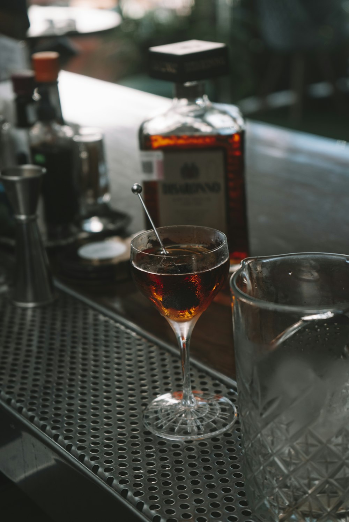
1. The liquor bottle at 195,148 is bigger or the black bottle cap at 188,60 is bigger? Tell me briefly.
Probably the liquor bottle.
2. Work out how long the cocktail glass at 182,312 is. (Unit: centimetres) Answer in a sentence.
It measures roughly 15.2 centimeters.
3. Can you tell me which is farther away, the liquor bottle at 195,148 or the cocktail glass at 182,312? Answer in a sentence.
The liquor bottle is the more distant one.
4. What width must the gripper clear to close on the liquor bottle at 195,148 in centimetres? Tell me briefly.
Looks like 9.5 centimeters.
